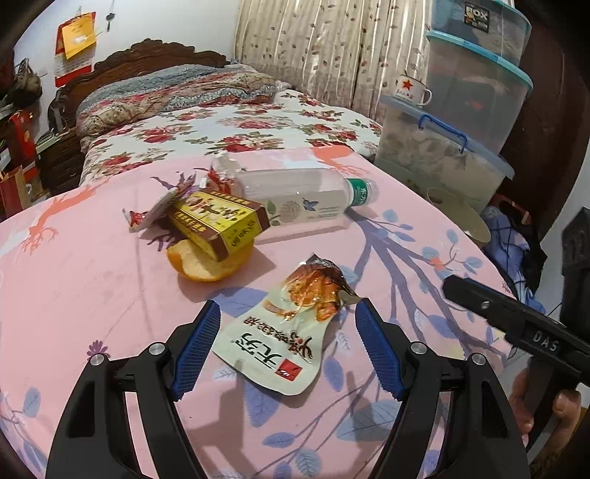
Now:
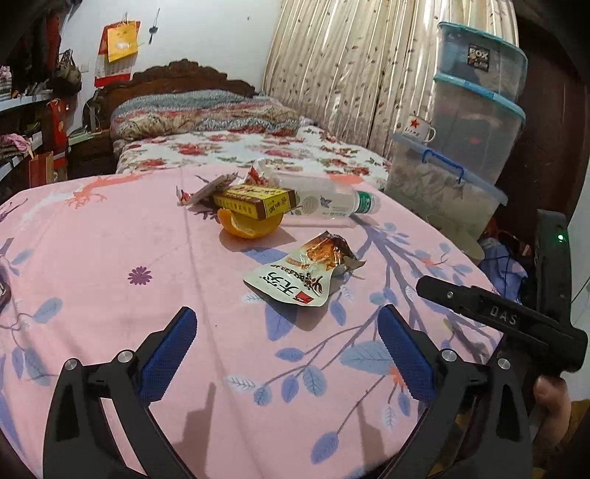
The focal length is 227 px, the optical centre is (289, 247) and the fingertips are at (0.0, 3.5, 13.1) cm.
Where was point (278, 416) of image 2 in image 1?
out of view
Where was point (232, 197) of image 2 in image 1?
[185, 223]
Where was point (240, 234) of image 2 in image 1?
[199, 279]
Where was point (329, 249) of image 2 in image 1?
[319, 285]
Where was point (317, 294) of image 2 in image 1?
[306, 361]
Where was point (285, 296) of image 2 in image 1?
[266, 371]
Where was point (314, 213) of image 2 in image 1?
[297, 219]
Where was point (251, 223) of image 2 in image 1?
[211, 265]
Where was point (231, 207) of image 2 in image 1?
[187, 234]
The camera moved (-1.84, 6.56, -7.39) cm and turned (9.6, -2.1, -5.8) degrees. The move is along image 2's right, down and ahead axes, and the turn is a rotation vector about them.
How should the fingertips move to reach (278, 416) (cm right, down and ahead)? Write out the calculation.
Match in image 1: out of view, so can't triangulate
Estimated depth ≈ 12.2 cm
Right of the camera ≈ -0.7 cm
Down from the camera ≈ 11.4 cm
Offset = (right, down, depth) - fingertips = (-0.7, 11.4, 12.2) - (0.0, 3.5, 13.1) = (-0.7, 7.9, -0.9) cm
Would the fingertips close on that exact spot? no
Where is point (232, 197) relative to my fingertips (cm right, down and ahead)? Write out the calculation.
Match in image 1: (185, 223)
Lens distortion: small
Corrected for the turn = (185, 223) rotated by (-9.6, 2.1, 5.8) degrees = (197, 251)
Disparity in y = 251 - 197 = 54 px
Pixels from centre = 251 - 247 = 4 px
Depth = (focal length × move down - pixels from centre × move ahead) / disparity = (227 × 6.56 - 4 × (-7.39)) / 54 = (1489.12 - (-29.56)) / 54 = 1518.68 / 54 = 28.1 cm
Right of the camera ≈ -7.3 cm
Down from the camera ≈ -6.5 cm
Offset = (right, down, depth) - fingertips = (-7.3, -6.5, 28.1) - (0.0, 3.5, 13.1) = (-7.3, -10.0, 15.0) cm
Would the fingertips close on that exact spot? no
